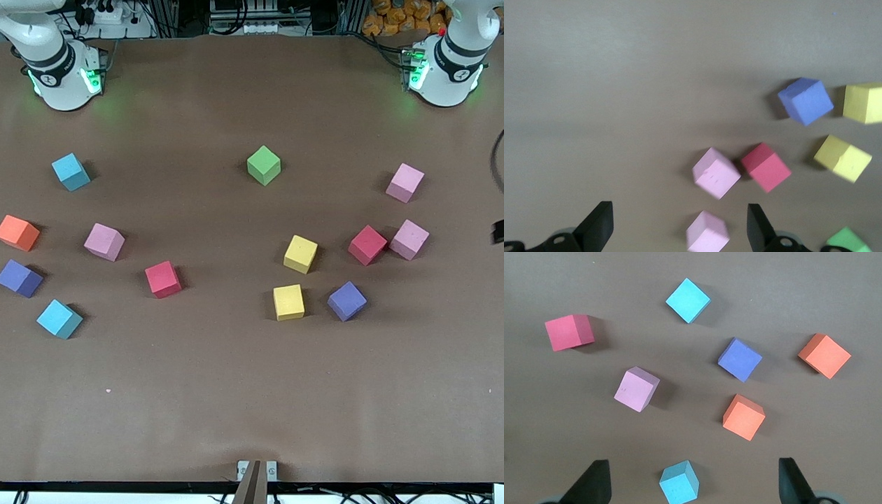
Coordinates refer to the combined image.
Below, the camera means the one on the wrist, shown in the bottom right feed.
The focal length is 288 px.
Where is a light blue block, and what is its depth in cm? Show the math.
Location: (679, 483)
Edge pixels: (671, 466), (688, 501)
Apparent size = √((688 − 671)² + (501 − 466)²) = 39 px
Physical size ≈ 8.1 cm
Distance from the camera = focal length × physical size / apparent size = 288 × 8.1 / 39 = 59.8 cm
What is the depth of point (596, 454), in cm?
64.4
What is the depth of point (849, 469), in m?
0.62
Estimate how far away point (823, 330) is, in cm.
58.0
